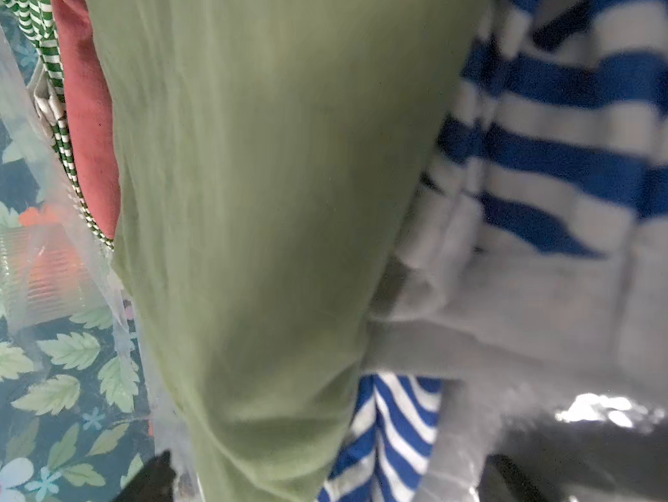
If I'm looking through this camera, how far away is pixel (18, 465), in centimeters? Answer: 52.6 cm.
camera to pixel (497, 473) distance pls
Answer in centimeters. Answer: Around 8.9 cm.
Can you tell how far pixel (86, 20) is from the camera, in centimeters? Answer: The camera is 23.2 cm from pixel (86, 20).
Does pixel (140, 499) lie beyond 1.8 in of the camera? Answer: Yes
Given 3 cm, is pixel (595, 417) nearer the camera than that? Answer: No
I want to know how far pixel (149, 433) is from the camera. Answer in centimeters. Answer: About 61.6 cm.
